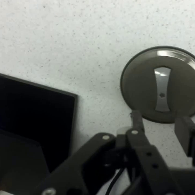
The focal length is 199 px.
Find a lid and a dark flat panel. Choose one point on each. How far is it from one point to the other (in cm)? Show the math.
Lid: pixel (187, 84), depth ≈ 26.0 cm
Dark flat panel: pixel (55, 108), depth ≈ 29.7 cm
Gap across the image ≈ 18.9 cm
Depth gap = 29.7 - 26.0 = 3.7 cm
Straight-line distance = √(gap across the image² + depth gap²) = √(18.9² + 3.7²) = 19.3 cm
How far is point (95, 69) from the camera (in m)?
0.280
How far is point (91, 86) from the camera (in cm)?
29.2
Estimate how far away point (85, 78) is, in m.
0.289
